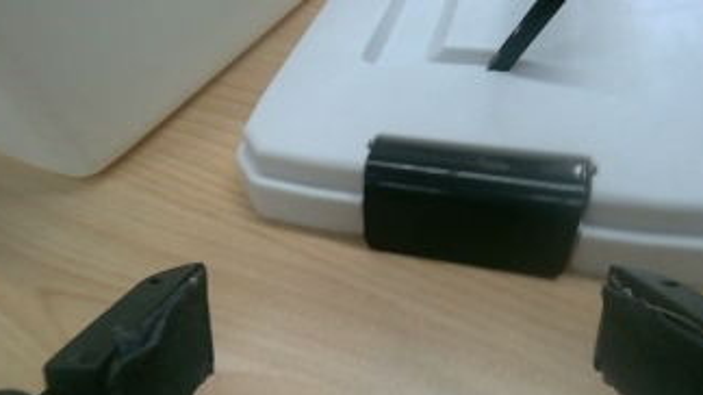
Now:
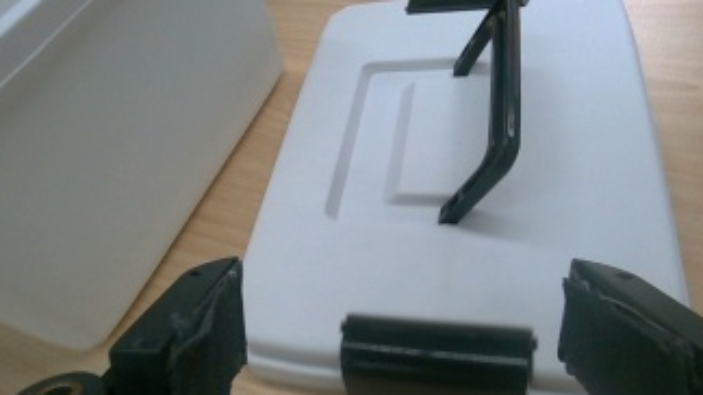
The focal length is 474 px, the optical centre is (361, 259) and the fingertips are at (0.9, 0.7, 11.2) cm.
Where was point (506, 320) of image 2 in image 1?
[558, 149]
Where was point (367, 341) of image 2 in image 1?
[397, 161]
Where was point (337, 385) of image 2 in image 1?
[353, 218]
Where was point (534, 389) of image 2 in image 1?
[588, 224]
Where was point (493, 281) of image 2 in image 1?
[545, 118]
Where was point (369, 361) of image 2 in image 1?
[397, 180]
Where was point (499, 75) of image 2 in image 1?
out of view
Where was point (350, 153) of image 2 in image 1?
[396, 15]
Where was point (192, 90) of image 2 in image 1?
out of view
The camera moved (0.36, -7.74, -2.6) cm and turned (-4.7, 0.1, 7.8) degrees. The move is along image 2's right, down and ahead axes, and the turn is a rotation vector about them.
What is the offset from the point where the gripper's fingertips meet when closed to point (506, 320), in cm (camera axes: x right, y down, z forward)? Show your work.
Match in image 1: (558, 149)
Lens distortion: small
Corrected for the turn = (558, 149) rotated by (4.7, -0.1, -7.8) degrees = (542, 81)
Parallax in y = 81 - 320 = -239 px
Pixels from centre = 81 - 259 = -178 px
Depth = (focal length * move down - pixels from centre * move ahead) / parallax = (474 * (-7.74) - (-178) * (-2.6)) / (-239) = (-3668.76 - 462.8) / (-239) = -4131.56 / (-239) = 17.3 cm
Right of the camera = (x - centre x) * depth / focal length = (506 - 361) * 17.3 / 474 = 5.3 cm
Down from the camera = (y - centre y) * depth / focal length = (320 - 259) * 17.3 / 474 = 2.2 cm
From the fingertips = (right, down, depth) - fingertips = (5.3, 2.2, 17.3) - (0.9, 0.7, 11.2) = (4.4, 1.5, 6.1) cm
Between the fingers? no
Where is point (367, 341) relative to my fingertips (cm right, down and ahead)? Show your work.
Match in image 1: (397, 161)
Lens distortion: small
Corrected for the turn = (397, 161) rotated by (4.7, -0.1, -7.8) degrees = (380, 116)
Parallax in y = 116 - 341 = -225 px
Pixels from centre = 116 - 259 = -143 px
Depth = (focal length * move down - pixels from centre * move ahead) / parallax = (474 * (-7.74) - (-143) * (-2.6)) / (-225) = (-3668.76 - 371.8) / (-225) = -4040.56 / (-225) = 18.0 cm
Right of the camera = (x - centre x) * depth / focal length = (367 - 361) * 18.0 / 474 = 0.2 cm
Down from the camera = (y - centre y) * depth / focal length = (341 - 259) * 18.0 / 474 = 3.1 cm
From the fingertips = (right, down, depth) - fingertips = (0.2, 3.1, 18.0) - (0.9, 0.7, 11.2) = (-0.7, 2.4, 6.8) cm
Between the fingers? no
